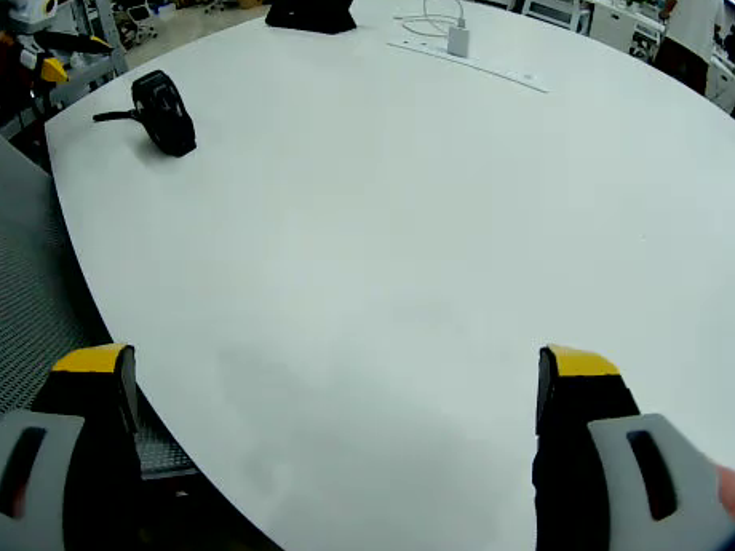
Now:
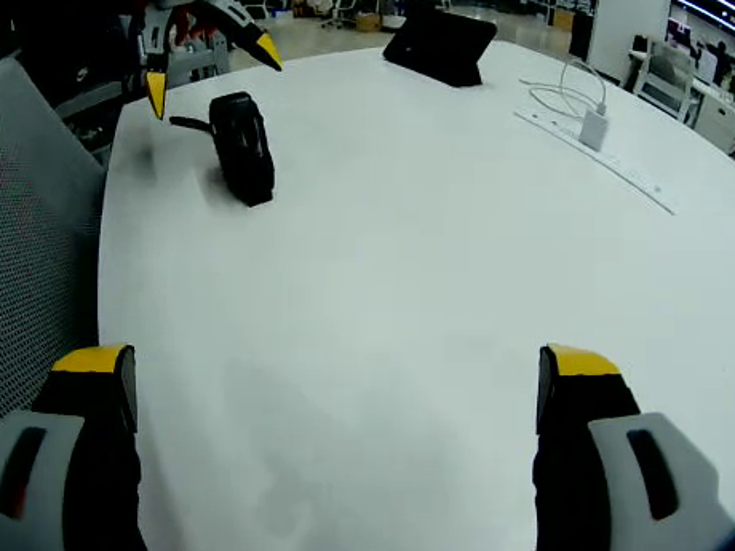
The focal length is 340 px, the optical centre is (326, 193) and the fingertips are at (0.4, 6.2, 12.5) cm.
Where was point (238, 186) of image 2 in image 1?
[165, 143]
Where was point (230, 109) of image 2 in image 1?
[150, 83]
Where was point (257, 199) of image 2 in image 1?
[183, 150]
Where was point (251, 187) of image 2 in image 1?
[177, 142]
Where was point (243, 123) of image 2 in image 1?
[163, 91]
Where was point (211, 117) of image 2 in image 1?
[134, 96]
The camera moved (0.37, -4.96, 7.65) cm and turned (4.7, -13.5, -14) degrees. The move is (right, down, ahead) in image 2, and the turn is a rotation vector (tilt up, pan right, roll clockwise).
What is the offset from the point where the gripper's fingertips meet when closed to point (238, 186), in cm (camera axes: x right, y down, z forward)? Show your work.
In image 1: (165, 143)
Lens distortion: too large to triangulate
Depth by eye: about 30.0 cm
Right of the camera = (x - centre x) * depth / focal length = (238 - 326) * 30.0 / 340 = -7.8 cm
Down from the camera = (y - centre y) * depth / focal length = (186 - 193) * 30.0 / 340 = -0.6 cm
From the fingertips = (right, down, depth) - fingertips = (-7.8, -0.6, 30.0) - (0.4, 6.2, 12.5) = (-8.2, -6.8, 17.5) cm
Between the fingers? no
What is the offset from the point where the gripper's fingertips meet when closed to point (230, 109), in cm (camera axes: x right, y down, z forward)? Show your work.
In image 1: (150, 83)
Lens distortion: too large to triangulate
Depth by eye: about 28.6 cm
Right of the camera: about -8.4 cm
Down from the camera: about -7.4 cm
From the fingertips = (right, down, depth) - fingertips = (-8.4, -7.4, 28.6) - (0.4, 6.2, 12.5) = (-8.8, -13.6, 16.1) cm
Between the fingers? no
